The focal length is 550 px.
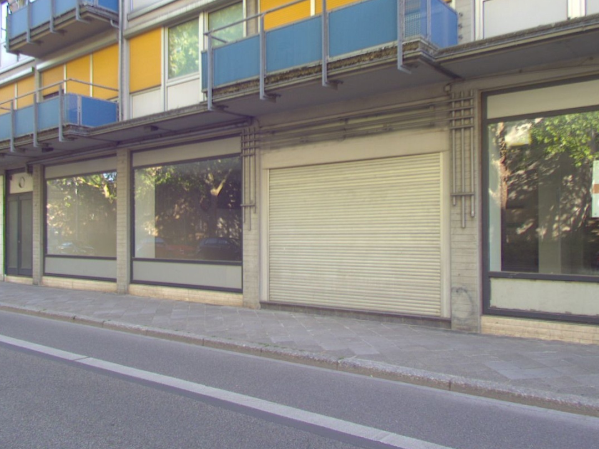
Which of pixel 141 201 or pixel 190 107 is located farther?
pixel 141 201

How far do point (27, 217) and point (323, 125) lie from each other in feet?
33.8

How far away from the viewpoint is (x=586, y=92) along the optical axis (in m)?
7.51

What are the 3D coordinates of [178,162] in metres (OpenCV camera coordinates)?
(-2.64, -1.30, 11.82)

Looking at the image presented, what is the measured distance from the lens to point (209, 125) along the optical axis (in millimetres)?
11042

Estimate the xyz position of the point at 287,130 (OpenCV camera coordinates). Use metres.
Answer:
(-0.23, -1.66, 10.18)

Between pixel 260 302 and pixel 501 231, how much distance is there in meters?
4.31

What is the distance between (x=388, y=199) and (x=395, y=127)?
3.61 feet

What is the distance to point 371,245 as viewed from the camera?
916 centimetres

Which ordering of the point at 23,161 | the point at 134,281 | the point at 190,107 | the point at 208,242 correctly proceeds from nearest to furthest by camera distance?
the point at 190,107 < the point at 134,281 < the point at 23,161 < the point at 208,242

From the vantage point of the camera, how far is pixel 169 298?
468 inches

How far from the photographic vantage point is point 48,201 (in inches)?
597

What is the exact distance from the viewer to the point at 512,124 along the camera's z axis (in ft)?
27.4

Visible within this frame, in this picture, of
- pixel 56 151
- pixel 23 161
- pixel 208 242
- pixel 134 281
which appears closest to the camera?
pixel 134 281

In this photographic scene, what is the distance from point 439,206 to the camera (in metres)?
8.58

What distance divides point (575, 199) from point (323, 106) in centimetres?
811

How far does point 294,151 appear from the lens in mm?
10093

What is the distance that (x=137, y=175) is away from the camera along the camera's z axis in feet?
42.5

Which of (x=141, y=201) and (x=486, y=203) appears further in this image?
(x=141, y=201)

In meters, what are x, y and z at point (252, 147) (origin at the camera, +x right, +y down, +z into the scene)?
(-0.90, -1.42, 10.42)

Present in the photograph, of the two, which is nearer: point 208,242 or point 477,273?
point 477,273

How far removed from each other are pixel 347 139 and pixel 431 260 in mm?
2363

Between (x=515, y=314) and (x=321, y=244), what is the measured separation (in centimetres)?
322
